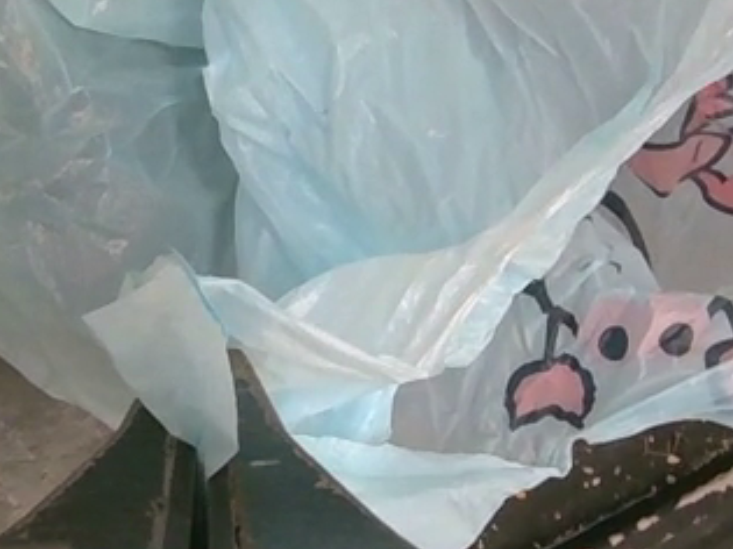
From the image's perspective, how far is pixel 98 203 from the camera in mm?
184

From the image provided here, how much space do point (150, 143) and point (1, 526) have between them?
11.6 cm

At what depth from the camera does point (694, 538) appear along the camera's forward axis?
385 millimetres

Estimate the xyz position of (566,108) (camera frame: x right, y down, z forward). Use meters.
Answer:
(0.034, -0.029, 0.181)

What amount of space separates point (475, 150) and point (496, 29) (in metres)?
0.024

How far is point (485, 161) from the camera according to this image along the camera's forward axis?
0.585 ft

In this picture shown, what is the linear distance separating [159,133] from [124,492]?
10.9 cm

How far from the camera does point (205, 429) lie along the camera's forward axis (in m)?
0.109

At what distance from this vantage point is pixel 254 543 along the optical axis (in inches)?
3.11

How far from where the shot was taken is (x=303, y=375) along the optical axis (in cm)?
13.4

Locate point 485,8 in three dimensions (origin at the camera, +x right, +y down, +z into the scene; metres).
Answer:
(0.021, -0.048, 0.186)

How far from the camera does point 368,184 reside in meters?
0.175

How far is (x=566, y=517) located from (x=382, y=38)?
227 millimetres

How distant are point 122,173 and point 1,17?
0.036 m

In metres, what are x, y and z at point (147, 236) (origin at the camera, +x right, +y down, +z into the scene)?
(-0.042, -0.007, 0.187)

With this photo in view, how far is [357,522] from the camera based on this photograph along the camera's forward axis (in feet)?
0.283

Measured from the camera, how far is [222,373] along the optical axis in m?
0.118

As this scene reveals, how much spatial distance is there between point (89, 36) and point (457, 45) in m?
0.068
